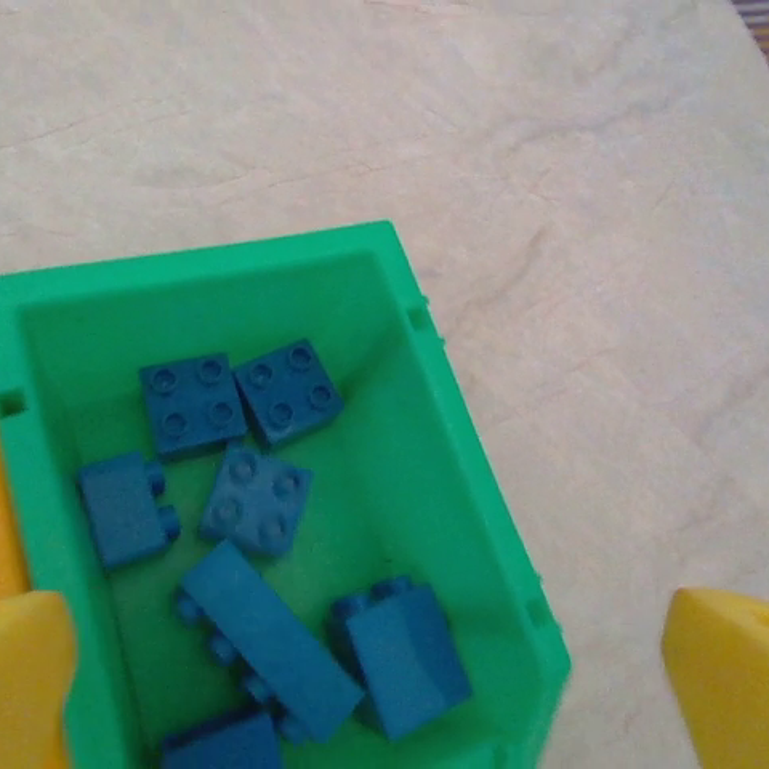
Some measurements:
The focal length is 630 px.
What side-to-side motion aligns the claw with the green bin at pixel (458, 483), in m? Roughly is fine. Estimate: 0.03 m right.
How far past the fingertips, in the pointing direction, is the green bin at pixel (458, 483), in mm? 82 mm in the pointing direction.
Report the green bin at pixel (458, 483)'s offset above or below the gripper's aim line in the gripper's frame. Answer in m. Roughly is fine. Move 0.03 m down.
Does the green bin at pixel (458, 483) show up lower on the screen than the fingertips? No.
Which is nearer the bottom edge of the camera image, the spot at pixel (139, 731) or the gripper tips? The spot at pixel (139, 731) is closer to the bottom edge than the gripper tips.
